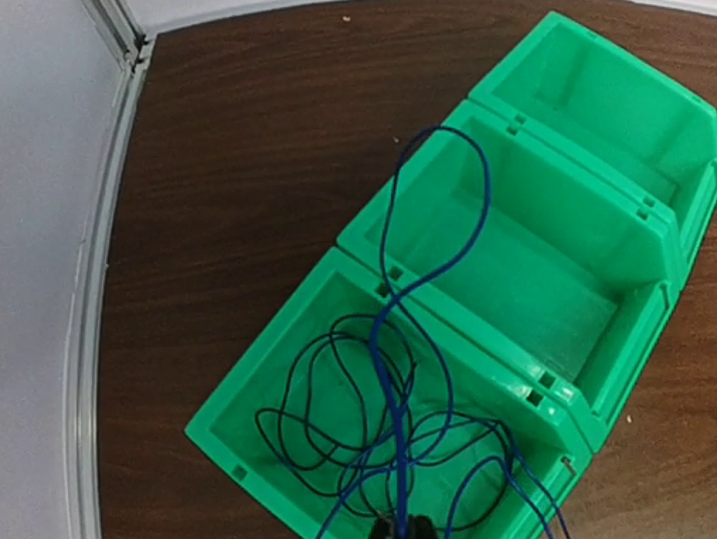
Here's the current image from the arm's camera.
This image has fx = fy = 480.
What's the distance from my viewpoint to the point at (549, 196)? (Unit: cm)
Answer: 27.1 cm
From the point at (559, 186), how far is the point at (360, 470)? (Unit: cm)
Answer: 20.6 cm
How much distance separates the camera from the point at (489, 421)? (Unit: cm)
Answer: 26.8 cm
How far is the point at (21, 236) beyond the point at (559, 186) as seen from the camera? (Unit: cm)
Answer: 4.9 cm
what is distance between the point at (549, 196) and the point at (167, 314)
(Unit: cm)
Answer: 26.8 cm
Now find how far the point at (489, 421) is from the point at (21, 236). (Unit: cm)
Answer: 36.2 cm
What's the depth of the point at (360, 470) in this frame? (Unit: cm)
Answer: 26.9 cm
